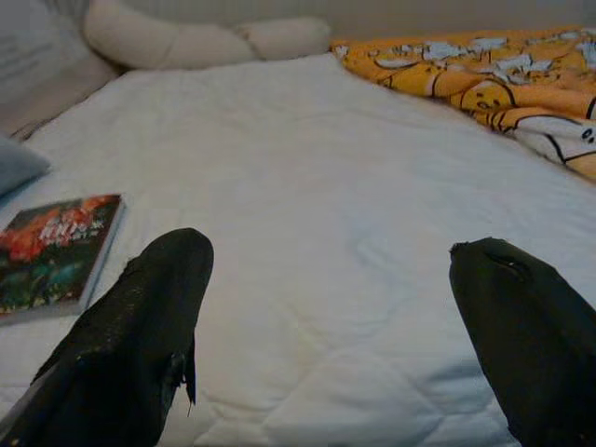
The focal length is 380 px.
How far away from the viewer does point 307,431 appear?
0.322 metres

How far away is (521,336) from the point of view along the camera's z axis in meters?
0.072

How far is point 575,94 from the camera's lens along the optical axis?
615 mm

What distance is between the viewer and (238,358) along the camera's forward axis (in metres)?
0.350

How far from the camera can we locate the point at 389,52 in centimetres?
116.5

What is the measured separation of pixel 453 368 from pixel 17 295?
0.434 m

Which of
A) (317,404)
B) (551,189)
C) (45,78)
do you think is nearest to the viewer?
(317,404)

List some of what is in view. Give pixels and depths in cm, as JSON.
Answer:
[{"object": "book", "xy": [56, 250], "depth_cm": 45.3}]

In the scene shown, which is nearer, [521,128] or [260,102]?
[521,128]

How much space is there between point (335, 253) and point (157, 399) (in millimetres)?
380

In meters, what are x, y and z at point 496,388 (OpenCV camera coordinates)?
(0.041, 0.034, 0.080)

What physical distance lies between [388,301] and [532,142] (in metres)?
0.407

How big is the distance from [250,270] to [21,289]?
241mm

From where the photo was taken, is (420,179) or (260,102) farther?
(260,102)

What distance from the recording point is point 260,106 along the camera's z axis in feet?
2.867

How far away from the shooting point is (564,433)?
0.063m

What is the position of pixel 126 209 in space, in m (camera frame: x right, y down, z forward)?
(-0.248, -0.021, 0.541)

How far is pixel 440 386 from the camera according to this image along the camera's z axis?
1.062 feet
